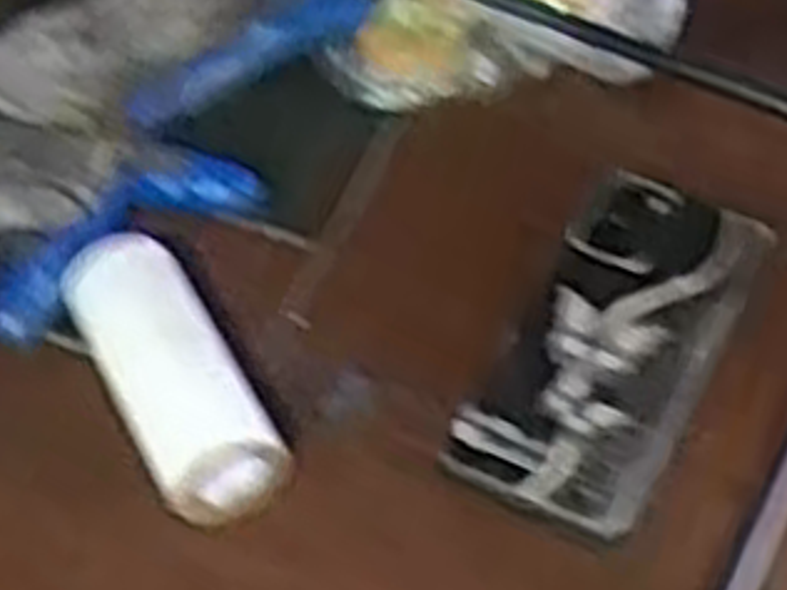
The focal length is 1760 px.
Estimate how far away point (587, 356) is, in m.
0.647
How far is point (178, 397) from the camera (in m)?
0.607
